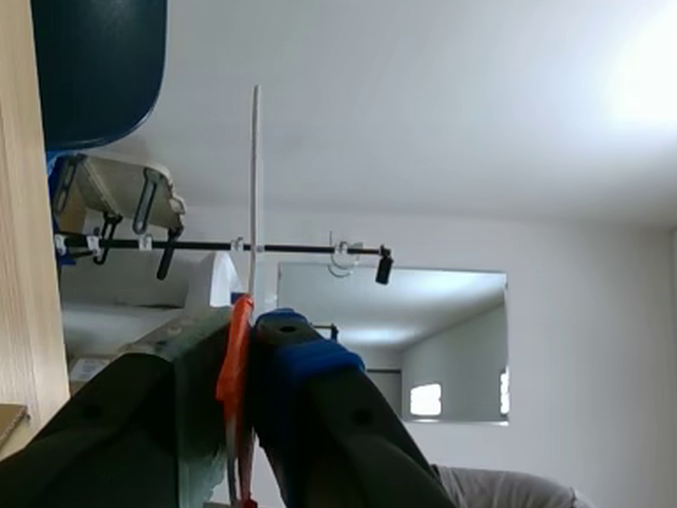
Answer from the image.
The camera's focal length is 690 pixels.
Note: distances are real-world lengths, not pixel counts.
line length point x=482, y=258 to point x=422, y=184: 0.44 m
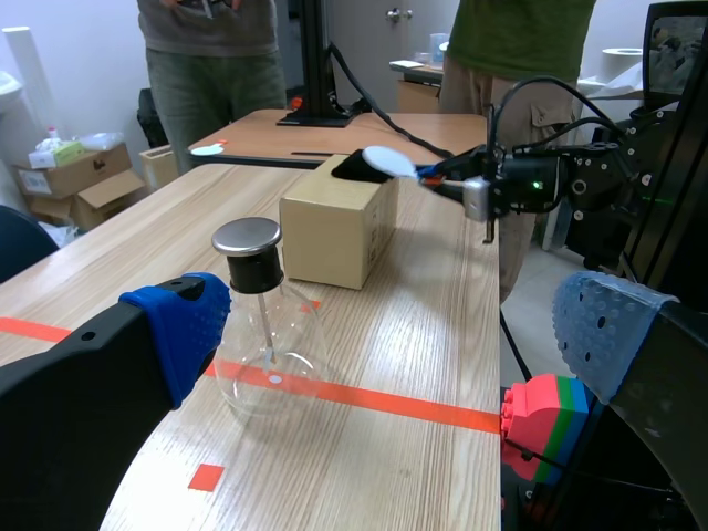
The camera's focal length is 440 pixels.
line length point x=395, y=64 to point x=200, y=83: 1.02 m
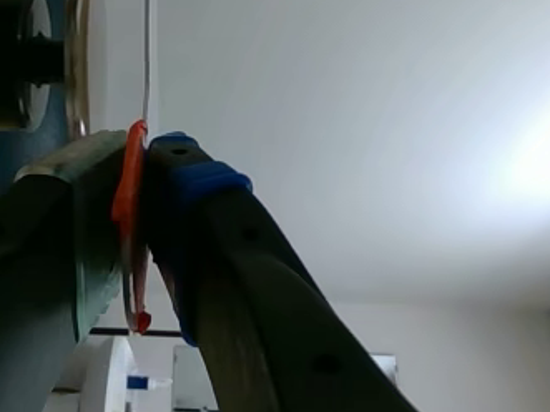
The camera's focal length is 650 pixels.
line length point x=358, y=193 to point x=471, y=193: 0.31 m
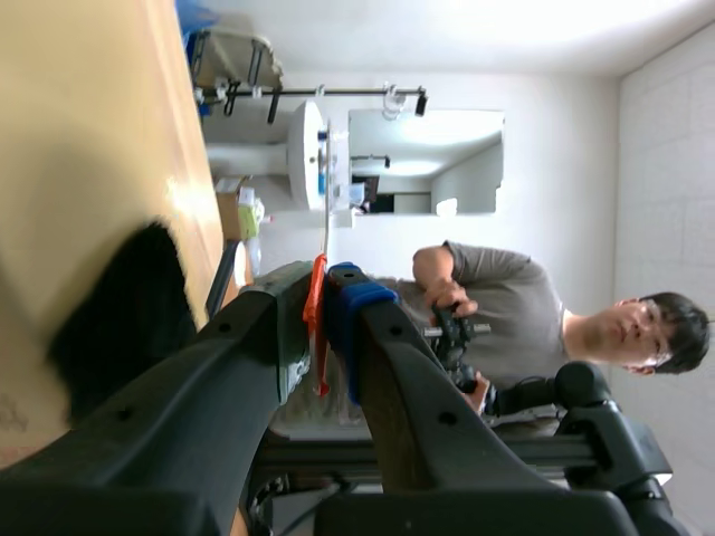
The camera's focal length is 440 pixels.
line length point x=679, y=44 to point x=401, y=49: 1.24 m
